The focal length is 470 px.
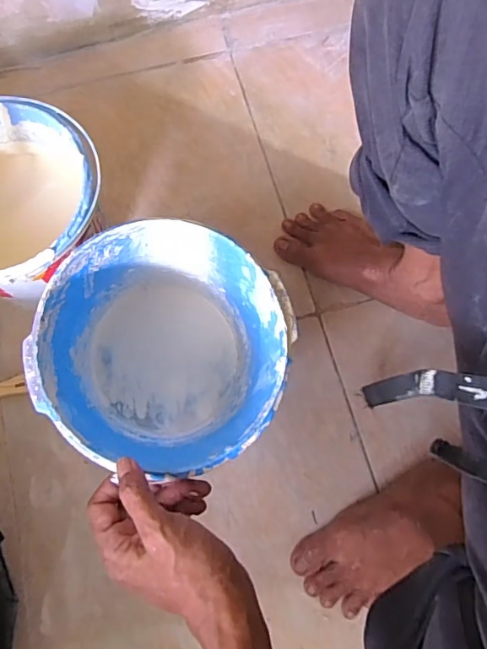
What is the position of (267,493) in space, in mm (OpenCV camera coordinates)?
(21, 184, 575)

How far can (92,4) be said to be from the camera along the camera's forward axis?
544 millimetres

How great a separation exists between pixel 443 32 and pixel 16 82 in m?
0.570

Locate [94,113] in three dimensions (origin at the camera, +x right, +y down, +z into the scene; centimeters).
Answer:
(-20.8, -29.8, 60.1)

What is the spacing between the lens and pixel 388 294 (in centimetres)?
58.1

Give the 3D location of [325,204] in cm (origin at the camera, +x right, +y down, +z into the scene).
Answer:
(10.3, -16.3, 62.3)

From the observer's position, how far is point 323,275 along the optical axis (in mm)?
599

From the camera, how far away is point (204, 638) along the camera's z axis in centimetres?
32.4

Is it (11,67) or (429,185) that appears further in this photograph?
(11,67)

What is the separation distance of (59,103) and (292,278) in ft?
1.323

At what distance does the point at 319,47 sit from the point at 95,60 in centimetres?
32.5

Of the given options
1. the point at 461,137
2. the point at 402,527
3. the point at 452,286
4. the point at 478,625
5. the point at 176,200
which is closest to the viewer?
the point at 461,137

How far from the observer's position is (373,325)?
24.31 inches

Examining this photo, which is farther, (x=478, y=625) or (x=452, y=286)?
(x=452, y=286)

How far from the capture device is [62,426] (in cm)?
36.7

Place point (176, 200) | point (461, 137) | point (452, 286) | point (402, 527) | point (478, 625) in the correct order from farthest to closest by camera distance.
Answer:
point (176, 200) > point (402, 527) > point (452, 286) > point (478, 625) > point (461, 137)

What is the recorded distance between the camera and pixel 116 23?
1.924ft

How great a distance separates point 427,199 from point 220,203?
0.294 metres

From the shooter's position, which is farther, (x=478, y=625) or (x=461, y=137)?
(x=478, y=625)

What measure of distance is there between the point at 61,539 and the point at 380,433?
38.4 cm

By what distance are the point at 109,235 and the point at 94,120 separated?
30.5 centimetres

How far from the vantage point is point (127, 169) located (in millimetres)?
599

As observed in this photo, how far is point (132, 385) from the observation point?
564 mm
